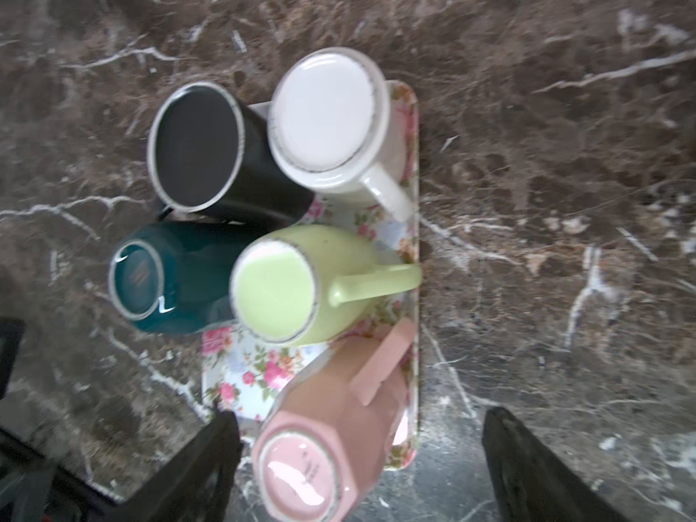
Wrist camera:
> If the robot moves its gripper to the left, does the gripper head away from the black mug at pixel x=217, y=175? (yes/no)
no
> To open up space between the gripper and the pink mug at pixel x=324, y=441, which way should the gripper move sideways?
right
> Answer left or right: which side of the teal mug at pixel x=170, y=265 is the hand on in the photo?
right
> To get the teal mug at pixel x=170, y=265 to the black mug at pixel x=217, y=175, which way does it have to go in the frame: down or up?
up
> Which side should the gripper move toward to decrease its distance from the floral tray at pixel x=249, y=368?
left
